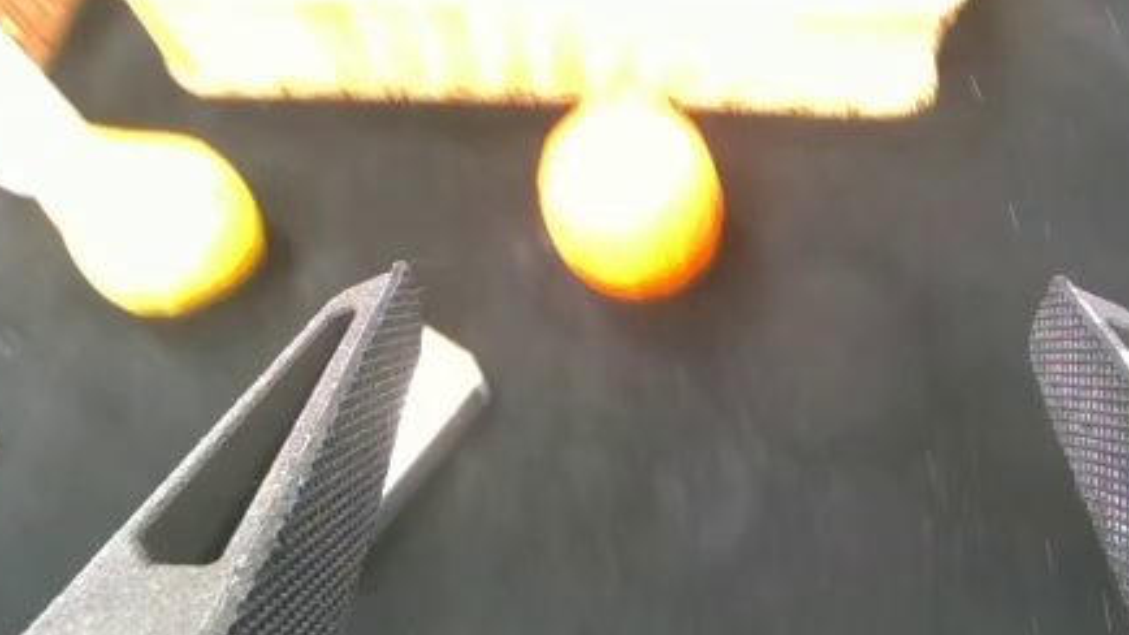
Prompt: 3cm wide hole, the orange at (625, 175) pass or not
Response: No.

